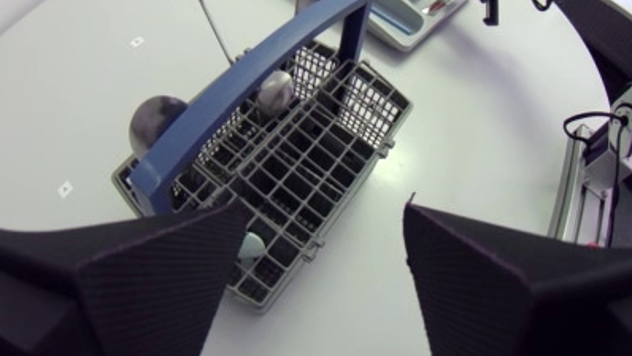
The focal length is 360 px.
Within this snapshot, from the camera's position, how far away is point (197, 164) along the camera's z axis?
252 millimetres

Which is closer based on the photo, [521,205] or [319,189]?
[319,189]

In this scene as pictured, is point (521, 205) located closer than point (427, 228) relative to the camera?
No

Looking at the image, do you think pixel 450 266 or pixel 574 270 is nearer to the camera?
pixel 574 270

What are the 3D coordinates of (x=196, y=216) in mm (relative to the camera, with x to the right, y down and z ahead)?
(-30, 10, 87)

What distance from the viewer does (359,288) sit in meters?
0.352

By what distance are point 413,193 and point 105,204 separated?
34.4 centimetres

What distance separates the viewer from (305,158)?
0.266 m

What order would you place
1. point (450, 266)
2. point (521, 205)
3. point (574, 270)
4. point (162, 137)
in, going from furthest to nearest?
point (521, 205) > point (162, 137) > point (450, 266) > point (574, 270)

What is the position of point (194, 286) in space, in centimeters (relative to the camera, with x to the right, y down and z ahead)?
(-3.0, 2.8, 8.3)

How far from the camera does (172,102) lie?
0.179 metres

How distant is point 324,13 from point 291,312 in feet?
0.875

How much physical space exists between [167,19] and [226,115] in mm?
404

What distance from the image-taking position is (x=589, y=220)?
14.59 inches

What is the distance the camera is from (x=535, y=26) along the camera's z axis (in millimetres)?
599

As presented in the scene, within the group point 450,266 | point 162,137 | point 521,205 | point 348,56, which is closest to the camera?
point 450,266

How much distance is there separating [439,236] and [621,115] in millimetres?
466

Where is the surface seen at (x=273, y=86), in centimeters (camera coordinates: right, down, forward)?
(-3.3, -6.9, 26.9)

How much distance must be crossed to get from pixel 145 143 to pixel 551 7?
2.930 ft

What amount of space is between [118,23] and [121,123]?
7.56 inches

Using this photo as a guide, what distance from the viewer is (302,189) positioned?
26.4 centimetres

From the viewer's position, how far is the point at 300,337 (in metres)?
0.324

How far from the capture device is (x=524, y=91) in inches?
19.86
